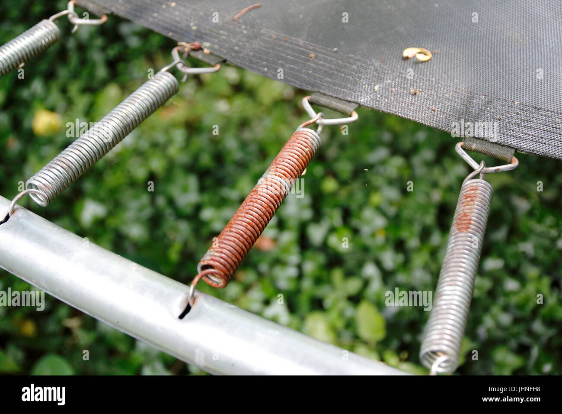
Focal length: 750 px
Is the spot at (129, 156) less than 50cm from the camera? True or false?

false

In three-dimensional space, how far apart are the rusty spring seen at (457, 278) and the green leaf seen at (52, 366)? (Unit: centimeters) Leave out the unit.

47.6

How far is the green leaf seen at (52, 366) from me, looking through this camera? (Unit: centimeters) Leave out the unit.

78.5

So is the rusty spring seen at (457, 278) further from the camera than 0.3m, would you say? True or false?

true

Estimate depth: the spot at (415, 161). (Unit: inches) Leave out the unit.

37.7

